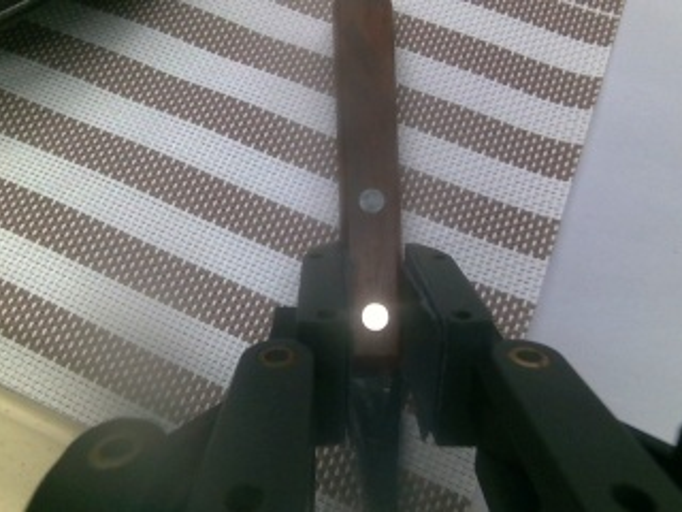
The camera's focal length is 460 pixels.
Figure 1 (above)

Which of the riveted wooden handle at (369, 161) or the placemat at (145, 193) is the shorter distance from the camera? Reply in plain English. That's the riveted wooden handle.
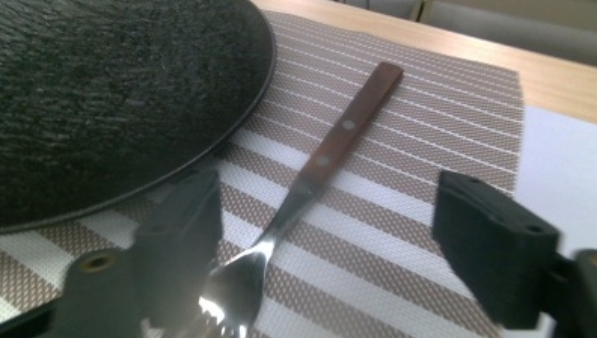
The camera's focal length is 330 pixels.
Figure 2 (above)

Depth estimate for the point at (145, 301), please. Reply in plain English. 0.07 m, roughly.
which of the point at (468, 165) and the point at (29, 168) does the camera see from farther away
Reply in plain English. The farther one is the point at (468, 165).
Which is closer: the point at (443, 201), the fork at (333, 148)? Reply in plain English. The point at (443, 201) is closest.
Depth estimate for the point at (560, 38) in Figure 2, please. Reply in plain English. 1.07 m or so.
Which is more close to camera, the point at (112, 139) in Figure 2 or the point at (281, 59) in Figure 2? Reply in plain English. It's the point at (112, 139) in Figure 2.
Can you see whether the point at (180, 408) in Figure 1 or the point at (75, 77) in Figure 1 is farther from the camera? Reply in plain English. The point at (75, 77) in Figure 1 is deeper.
